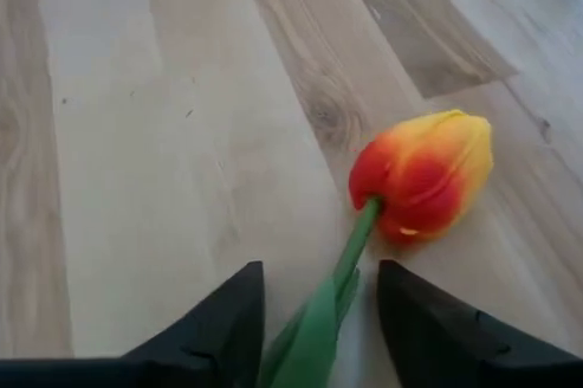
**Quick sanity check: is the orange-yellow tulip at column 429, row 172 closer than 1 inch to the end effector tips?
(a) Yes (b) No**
b

